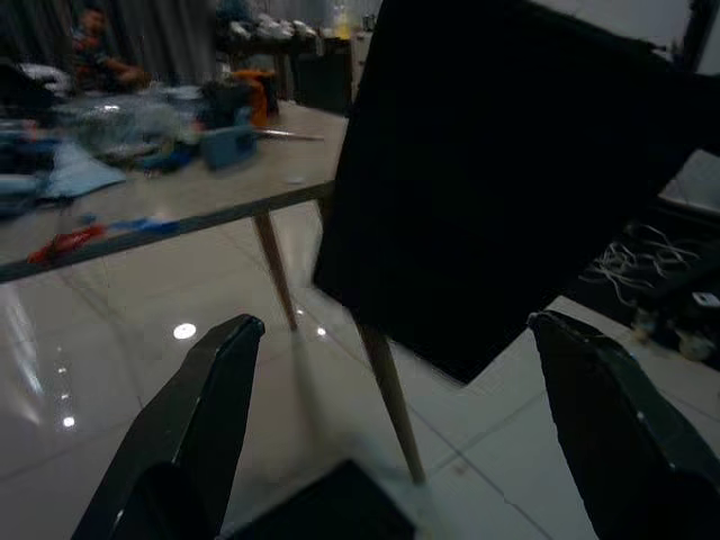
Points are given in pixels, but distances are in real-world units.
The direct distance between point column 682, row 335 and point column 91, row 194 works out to 150cm.
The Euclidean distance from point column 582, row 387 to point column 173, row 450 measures 7cm.
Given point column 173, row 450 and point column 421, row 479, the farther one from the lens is point column 421, row 479.
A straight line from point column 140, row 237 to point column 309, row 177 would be 23cm long.
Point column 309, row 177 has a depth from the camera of 62cm.
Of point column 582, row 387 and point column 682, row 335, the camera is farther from point column 682, row 335.
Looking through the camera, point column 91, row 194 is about 61cm away.
